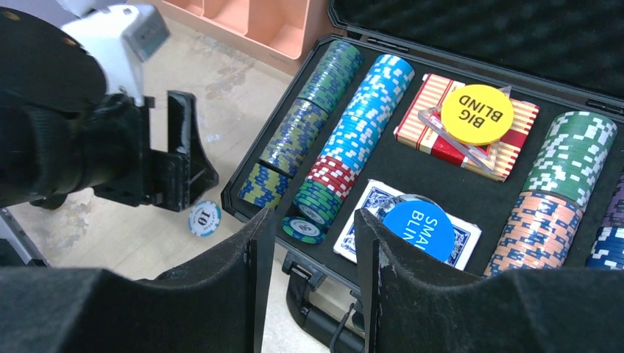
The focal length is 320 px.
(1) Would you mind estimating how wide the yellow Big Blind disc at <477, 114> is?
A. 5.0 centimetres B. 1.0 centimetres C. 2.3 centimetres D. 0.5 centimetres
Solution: A. 5.0 centimetres
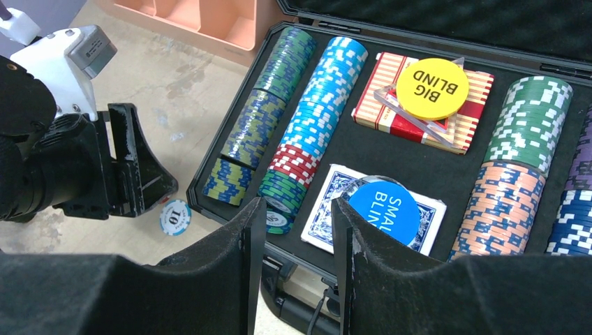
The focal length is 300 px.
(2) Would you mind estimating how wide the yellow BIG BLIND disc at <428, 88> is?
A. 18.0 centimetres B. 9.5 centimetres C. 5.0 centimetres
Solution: C. 5.0 centimetres
